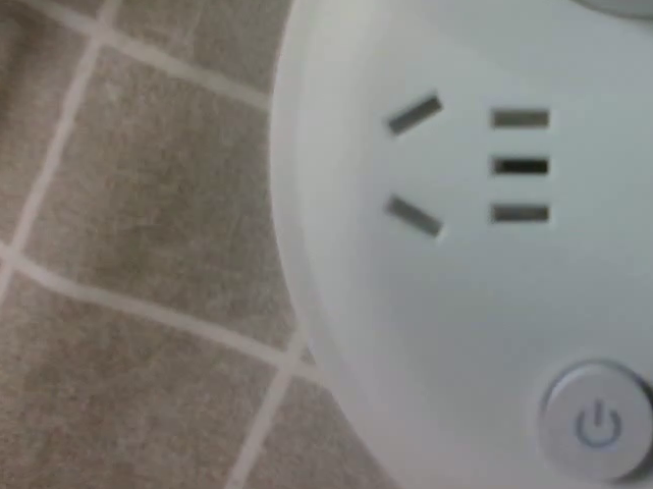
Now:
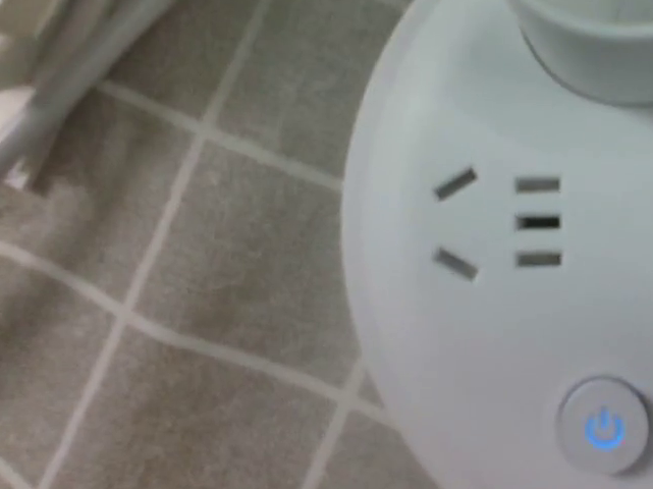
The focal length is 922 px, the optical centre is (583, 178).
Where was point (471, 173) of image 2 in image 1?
[434, 101]
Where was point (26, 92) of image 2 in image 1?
out of view
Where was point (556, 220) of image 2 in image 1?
[543, 164]
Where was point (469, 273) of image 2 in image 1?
[431, 229]
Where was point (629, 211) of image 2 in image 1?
[637, 155]
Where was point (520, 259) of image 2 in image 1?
[496, 212]
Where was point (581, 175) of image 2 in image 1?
[576, 107]
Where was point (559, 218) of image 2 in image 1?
[547, 161]
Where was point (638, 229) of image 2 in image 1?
[648, 179]
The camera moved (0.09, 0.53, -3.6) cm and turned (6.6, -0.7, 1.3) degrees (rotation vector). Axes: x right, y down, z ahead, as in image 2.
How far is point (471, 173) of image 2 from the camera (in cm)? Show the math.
In image 1: (434, 101)
Lens distortion: small
Without the rotation = (434, 101) rotated by (-6.6, 0.7, -1.3) degrees = (445, 211)
Parallax in y = 211 − 173 = 38 px
Pixels from centre = 211 − 178 = 33 px
Depth = (focal length × move down − pixels from centre × move ahead) / parallax = (922 × 0.53 − 33 × (-3.6)) / 38 = (488.66 − (-118.8)) / 38 = 607.46 / 38 = 16.0 cm
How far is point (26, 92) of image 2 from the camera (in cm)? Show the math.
In image 1: out of view, so can't triangulate
Estimated depth ≈ 18.3 cm
